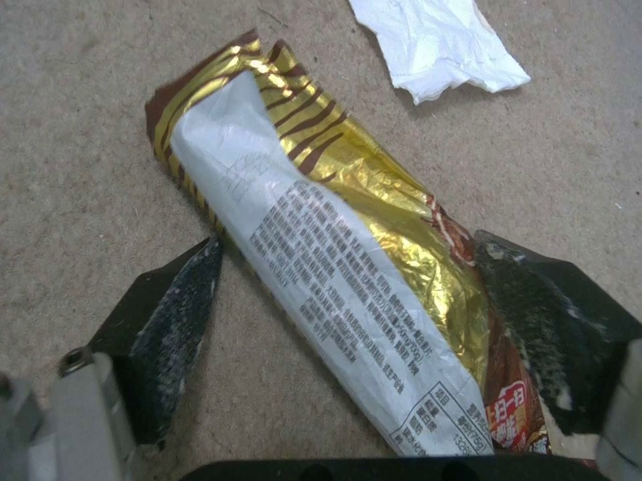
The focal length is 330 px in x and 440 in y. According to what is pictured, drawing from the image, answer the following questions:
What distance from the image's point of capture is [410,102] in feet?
0.63

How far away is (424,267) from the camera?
117 millimetres

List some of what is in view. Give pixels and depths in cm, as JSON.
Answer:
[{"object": "gold snack wrapper", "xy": [321, 267], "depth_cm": 11.0}]

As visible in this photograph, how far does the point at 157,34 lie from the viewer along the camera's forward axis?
0.15m

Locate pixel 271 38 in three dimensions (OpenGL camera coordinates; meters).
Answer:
(-0.027, 0.080, -0.171)

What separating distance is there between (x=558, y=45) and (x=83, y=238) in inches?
14.62

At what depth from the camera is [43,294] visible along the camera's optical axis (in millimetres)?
106

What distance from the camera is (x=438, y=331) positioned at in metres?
0.11

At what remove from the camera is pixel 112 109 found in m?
0.13

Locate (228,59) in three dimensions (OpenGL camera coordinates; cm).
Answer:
(-3.8, 5.5, -13.1)

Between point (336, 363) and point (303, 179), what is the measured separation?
1.97 inches

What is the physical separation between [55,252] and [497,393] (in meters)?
0.16

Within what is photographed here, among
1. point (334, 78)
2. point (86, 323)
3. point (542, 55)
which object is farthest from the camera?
point (542, 55)

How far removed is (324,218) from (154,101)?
7.6 cm

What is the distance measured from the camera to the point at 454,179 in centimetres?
18.6

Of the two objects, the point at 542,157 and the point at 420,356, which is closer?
the point at 420,356

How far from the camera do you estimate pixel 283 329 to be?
0.13 meters
